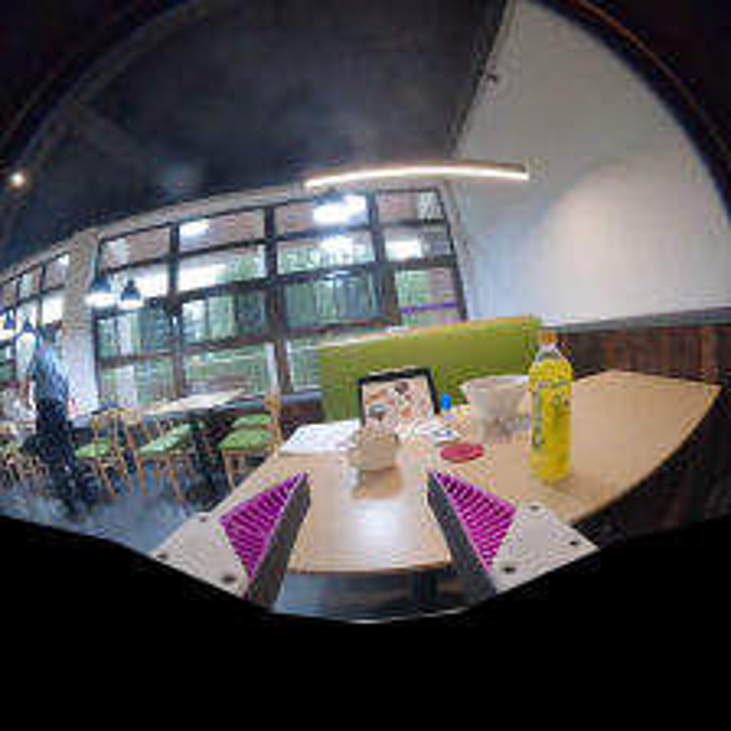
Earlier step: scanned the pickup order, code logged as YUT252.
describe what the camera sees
A gripper with purple ribbed fingers faces a wooden table holding a cup, a bowl, a bottle of yellow drink, papers and a sticker-covered screen or laptop, in a cafe-like room with large windows.

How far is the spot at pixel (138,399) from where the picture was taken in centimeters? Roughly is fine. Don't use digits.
two hundred ninety-one centimetres

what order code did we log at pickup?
YUT252

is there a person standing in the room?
Yes, someone is standing over on the left side.

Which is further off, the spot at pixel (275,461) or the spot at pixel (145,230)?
the spot at pixel (145,230)

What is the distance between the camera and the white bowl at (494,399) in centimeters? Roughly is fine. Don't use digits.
sixty-four centimetres

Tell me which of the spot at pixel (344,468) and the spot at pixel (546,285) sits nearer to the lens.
the spot at pixel (344,468)

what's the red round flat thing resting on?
It's resting on the wooden table.

